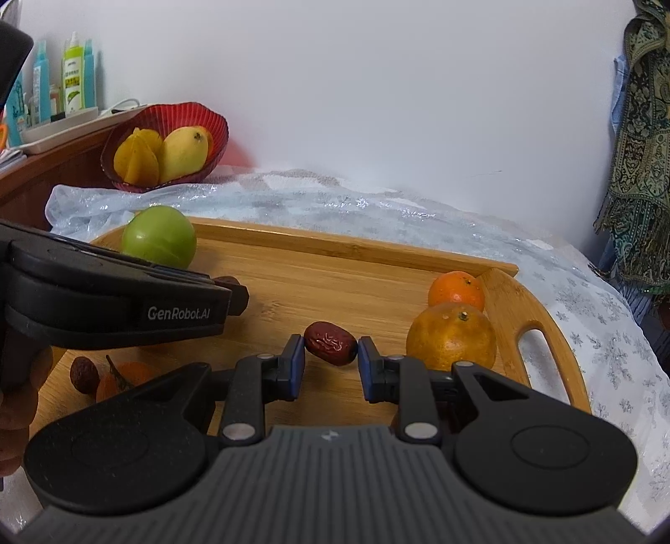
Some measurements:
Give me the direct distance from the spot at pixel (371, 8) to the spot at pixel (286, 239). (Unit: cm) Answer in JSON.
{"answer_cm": 42.6}
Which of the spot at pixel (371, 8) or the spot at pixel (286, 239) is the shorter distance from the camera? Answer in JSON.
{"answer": "spot at pixel (286, 239)"}
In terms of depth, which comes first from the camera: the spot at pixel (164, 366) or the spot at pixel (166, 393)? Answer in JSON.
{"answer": "spot at pixel (166, 393)"}
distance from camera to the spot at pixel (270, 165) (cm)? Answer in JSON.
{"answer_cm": 57.2}
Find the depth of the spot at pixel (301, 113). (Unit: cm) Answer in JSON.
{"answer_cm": 50.7}
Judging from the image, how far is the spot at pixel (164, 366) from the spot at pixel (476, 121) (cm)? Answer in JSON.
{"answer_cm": 54.7}
